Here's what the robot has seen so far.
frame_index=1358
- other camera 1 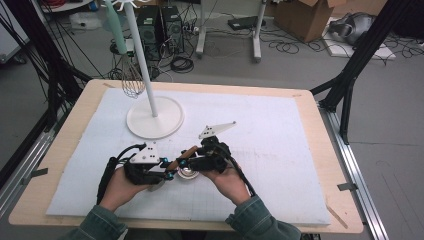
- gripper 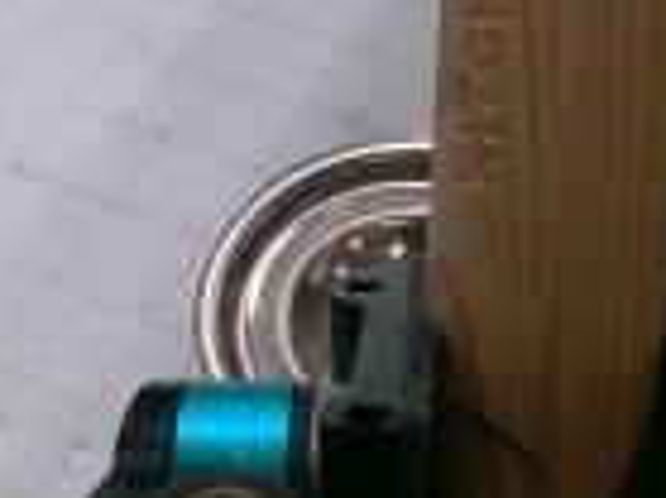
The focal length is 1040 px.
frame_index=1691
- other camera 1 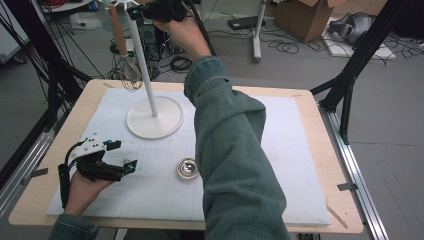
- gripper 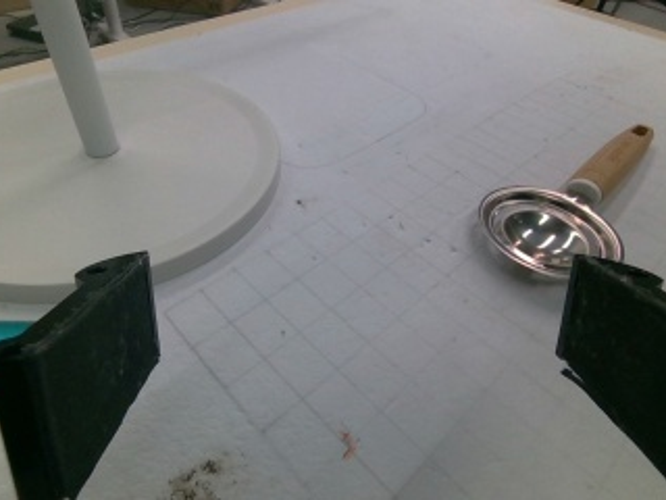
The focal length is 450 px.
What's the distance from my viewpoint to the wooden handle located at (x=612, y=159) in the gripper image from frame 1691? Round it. 28 cm
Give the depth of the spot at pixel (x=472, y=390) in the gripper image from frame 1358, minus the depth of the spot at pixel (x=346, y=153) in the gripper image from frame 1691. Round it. -21 cm
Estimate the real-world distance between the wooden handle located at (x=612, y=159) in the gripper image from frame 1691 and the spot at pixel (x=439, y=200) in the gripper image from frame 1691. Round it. 11 cm
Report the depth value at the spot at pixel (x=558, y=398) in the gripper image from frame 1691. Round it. 19 cm
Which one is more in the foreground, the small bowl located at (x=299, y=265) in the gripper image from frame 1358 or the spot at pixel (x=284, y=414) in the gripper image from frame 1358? The spot at pixel (x=284, y=414) in the gripper image from frame 1358
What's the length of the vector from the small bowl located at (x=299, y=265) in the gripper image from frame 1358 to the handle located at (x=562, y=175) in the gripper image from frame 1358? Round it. 11 cm
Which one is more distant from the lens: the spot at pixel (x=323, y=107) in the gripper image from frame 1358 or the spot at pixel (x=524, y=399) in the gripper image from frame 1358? The spot at pixel (x=323, y=107) in the gripper image from frame 1358
